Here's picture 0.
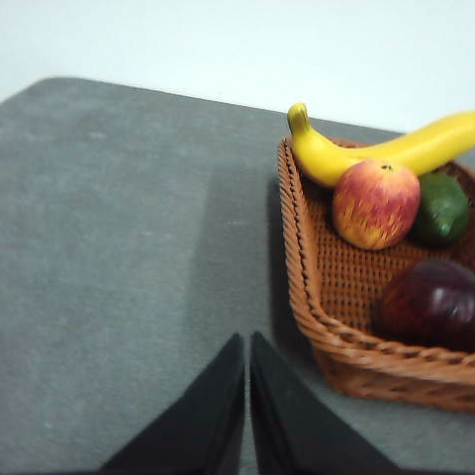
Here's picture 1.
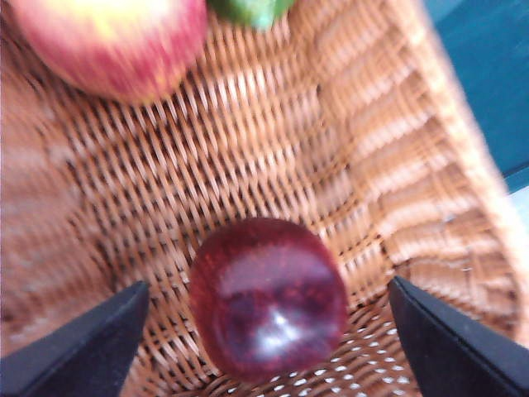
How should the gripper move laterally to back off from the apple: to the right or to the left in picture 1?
Right

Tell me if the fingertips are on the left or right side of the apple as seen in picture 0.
Left

